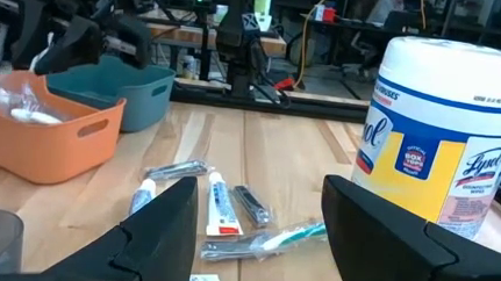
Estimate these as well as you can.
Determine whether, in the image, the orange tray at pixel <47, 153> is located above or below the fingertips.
above
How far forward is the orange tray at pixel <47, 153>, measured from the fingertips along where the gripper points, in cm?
26.8cm
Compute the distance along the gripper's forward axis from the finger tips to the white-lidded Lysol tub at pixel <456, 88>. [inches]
5.5in
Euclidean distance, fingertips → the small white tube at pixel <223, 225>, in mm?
280mm
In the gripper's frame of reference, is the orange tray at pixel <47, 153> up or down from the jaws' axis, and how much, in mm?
100mm down
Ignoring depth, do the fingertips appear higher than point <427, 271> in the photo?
yes
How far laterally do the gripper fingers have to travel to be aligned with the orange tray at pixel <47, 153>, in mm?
207mm to the left
